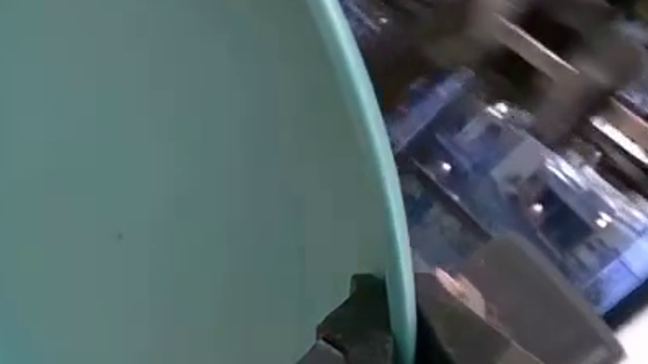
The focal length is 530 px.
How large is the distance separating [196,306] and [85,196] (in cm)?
4.4

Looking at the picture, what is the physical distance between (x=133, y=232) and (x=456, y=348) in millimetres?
104

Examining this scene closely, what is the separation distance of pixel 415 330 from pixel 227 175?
63 mm

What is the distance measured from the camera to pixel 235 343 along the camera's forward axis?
13.8 cm

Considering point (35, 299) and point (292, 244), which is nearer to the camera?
point (292, 244)

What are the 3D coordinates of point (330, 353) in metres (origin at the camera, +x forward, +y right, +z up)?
(0.069, 0.001, -0.023)

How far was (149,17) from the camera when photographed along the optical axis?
120 mm

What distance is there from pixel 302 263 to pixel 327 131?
34 millimetres

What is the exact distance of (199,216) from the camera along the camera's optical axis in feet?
0.440

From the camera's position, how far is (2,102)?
15.0 centimetres

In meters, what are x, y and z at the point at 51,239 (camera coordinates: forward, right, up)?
(0.158, -0.081, -0.017)

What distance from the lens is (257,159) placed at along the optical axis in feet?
0.392

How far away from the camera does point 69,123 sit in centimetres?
14.4

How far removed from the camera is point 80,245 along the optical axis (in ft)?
0.507

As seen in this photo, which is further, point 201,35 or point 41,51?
point 41,51

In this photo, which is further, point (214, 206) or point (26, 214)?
point (26, 214)

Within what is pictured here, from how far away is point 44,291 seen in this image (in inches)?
6.46

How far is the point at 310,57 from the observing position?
0.325ft

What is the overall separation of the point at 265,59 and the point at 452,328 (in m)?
0.063

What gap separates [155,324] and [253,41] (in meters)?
0.087

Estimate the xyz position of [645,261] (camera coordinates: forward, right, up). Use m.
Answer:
(2.560, 1.597, -0.398)
